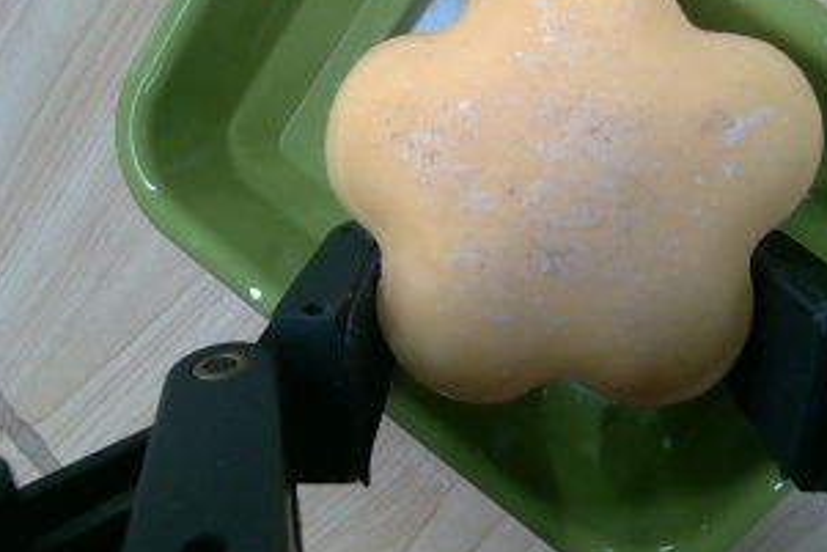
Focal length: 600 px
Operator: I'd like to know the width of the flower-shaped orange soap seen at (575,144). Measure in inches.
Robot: 2.3 inches.
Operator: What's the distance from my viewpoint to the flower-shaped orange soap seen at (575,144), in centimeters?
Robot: 6.7 centimeters.
